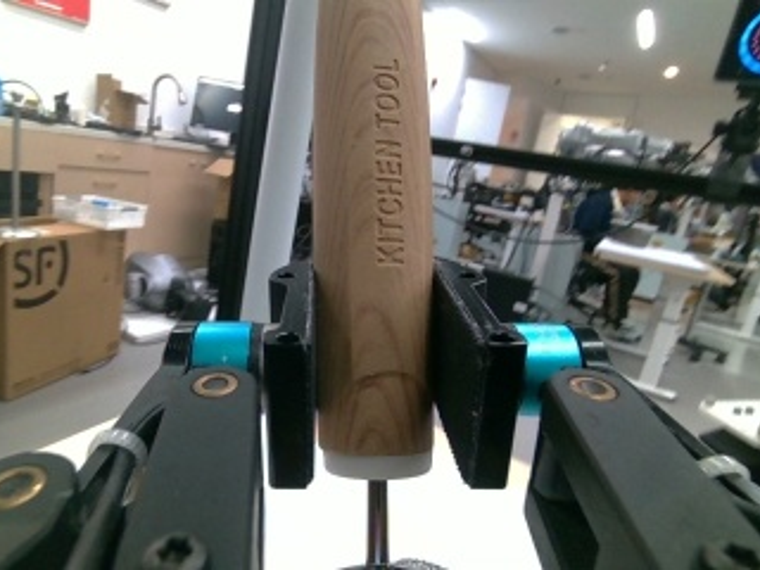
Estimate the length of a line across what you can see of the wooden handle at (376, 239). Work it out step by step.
Physical size ≈ 2.2 cm
Opposite edges: (314, 239), (431, 239)
Size in pixels = 431 - 314 = 117 px
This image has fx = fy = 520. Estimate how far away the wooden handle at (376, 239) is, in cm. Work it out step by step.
Depth = focal length × physical size / size in pixels = 520 × 2.2 / 117 = 9.8 cm
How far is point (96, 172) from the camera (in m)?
2.771
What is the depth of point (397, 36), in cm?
10.2
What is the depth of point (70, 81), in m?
3.219
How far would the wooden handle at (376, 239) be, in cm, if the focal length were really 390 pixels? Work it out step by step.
Depth = focal length × physical size / size in pixels = 390 × 2.2 / 117 = 7.3 cm
